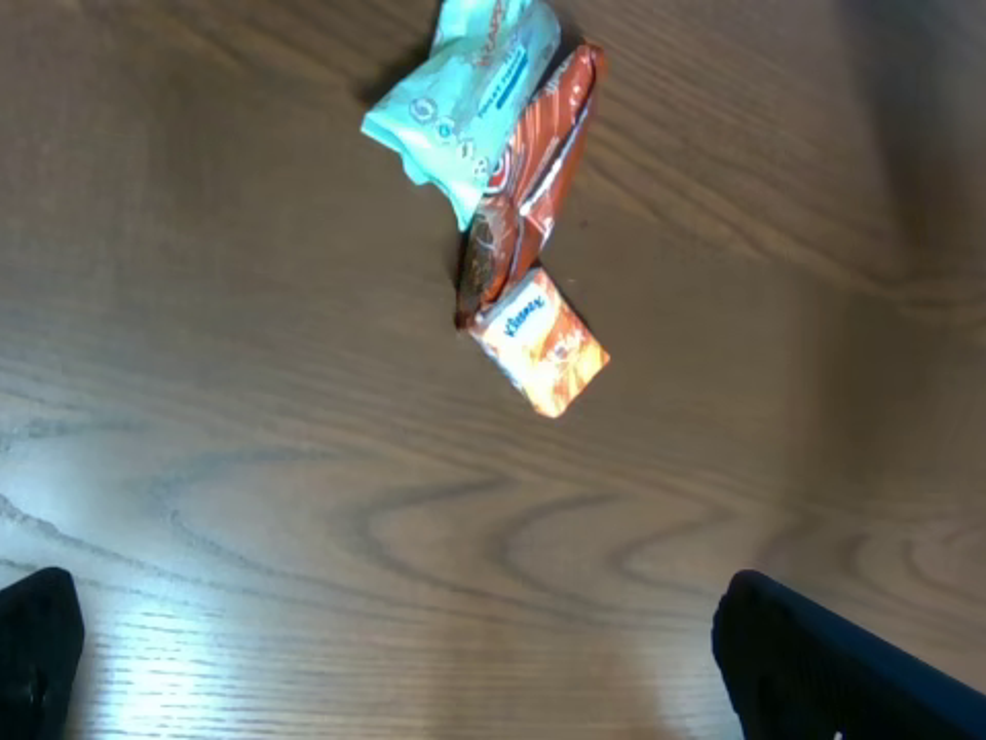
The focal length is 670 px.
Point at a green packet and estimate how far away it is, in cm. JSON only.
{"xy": [442, 120], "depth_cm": 33.2}
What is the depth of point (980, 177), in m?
0.541
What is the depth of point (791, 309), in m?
0.482
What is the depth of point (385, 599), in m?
0.396
